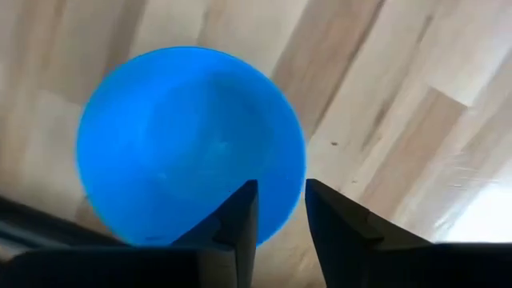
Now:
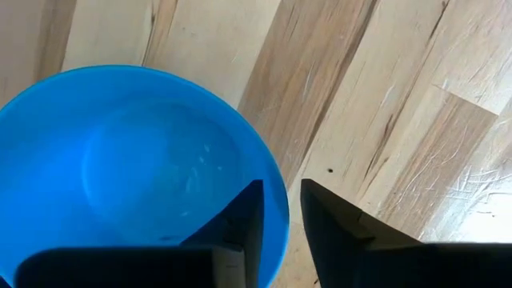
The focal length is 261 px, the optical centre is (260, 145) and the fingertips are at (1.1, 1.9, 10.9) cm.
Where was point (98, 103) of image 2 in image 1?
[164, 77]
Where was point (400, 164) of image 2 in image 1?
[390, 142]
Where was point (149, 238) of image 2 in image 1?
[185, 191]
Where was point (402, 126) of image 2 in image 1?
[393, 110]
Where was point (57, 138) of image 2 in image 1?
[129, 102]
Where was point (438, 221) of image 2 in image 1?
[418, 191]
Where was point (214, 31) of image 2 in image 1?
[252, 26]
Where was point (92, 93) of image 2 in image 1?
[165, 68]
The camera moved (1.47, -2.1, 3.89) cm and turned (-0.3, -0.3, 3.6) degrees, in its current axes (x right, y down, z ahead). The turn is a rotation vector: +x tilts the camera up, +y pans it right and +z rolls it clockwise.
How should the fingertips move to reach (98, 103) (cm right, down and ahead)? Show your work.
Match in image 1: (164, 77)
Lens distortion: small
Without the rotation = (164, 77) rotated by (0.3, 0.3, -3.6) degrees = (161, 82)
Shift in x = 161 - 98 = 63 px
Pixels from centre = 161 - 260 = -99 px
Depth = (focal length × move right - pixels from centre × move ahead) / shift = (261 × 1.47 - (-99) × 3.89) / 63 = (383.67 - (-385.11)) / 63 = 768.78 / 63 = 12.2 cm
Right of the camera = (x - centre x) × depth / focal length = (98 - 260) × 12.2 / 261 = -7.6 cm
Down from the camera = (y - centre y) × depth / focal length = (103 - 145) × 12.2 / 261 = -2.0 cm
Offset = (right, down, depth) - fingertips = (-7.6, -2.0, 12.2) - (1.1, 1.9, 10.9) = (-8.7, -3.9, 1.3) cm
Between the fingers? no
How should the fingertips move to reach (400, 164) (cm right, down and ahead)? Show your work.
Match in image 1: (390, 142)
Lens distortion: small
Without the rotation = (390, 142) rotated by (0.3, 0.3, -3.6) degrees = (391, 132)
Shift in y = 132 - 164 = -32 px
Pixels from centre = 132 - 145 = -13 px
Depth = (focal length × move down - pixels from centre × move ahead) / shift = (261 × (-2.1) - (-13) × 3.89) / (-32) = (-548.1 - (-50.57)) / (-32) = -497.53 / (-32) = 15.5 cm
Right of the camera = (x - centre x) × depth / focal length = (400 - 260) × 15.5 / 261 = 8.3 cm
Down from the camera = (y - centre y) × depth / focal length = (164 - 145) × 15.5 / 261 = 1.1 cm
Offset = (right, down, depth) - fingertips = (8.3, 1.1, 15.5) - (1.1, 1.9, 10.9) = (7.2, -0.8, 4.6) cm
Between the fingers? no
